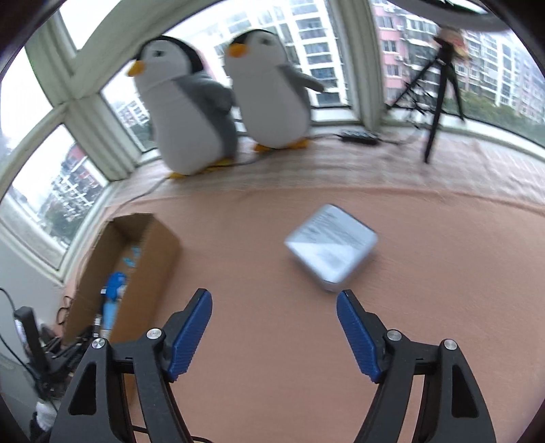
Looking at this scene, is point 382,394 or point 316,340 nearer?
point 382,394

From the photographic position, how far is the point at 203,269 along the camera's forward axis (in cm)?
25.2

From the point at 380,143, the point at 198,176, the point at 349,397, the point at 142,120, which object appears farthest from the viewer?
the point at 142,120

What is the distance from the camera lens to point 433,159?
0.792 feet

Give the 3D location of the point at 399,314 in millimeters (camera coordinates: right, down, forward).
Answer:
(115, 71, 157)

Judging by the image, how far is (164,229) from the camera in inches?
9.80

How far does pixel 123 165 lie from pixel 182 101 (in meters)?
0.45

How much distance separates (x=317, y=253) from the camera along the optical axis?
19.1 cm

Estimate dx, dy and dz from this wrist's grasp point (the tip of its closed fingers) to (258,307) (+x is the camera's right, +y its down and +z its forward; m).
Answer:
(-0.017, 0.035, 0.075)

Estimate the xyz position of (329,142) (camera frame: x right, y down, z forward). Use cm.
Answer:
(9.6, -16.2, 32.7)

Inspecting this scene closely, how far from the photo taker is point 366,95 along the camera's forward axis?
26.8cm

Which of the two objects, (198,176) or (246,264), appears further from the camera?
(198,176)

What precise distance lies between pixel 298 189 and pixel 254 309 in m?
0.17

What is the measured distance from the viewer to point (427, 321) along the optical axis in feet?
0.47

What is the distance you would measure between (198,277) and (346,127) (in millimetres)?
354

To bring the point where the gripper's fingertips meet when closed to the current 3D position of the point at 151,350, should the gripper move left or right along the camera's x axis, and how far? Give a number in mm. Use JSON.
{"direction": "left", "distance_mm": 47}

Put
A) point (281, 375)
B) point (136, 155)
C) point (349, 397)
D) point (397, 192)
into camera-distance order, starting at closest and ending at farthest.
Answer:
point (349, 397)
point (281, 375)
point (397, 192)
point (136, 155)

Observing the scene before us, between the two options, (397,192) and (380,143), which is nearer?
(397,192)

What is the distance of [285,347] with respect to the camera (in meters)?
0.17

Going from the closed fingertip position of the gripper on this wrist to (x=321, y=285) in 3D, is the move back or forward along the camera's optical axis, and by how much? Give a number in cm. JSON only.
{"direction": "forward", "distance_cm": 6.9}

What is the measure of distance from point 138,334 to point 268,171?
0.30 m

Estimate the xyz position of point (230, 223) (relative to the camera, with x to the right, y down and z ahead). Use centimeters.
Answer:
(-5.9, -1.8, 28.2)

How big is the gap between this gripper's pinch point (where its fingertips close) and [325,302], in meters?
0.08

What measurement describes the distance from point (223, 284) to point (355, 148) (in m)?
0.28

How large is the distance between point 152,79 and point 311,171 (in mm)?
306

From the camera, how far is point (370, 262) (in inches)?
7.65

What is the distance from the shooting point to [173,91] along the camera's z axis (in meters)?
0.25
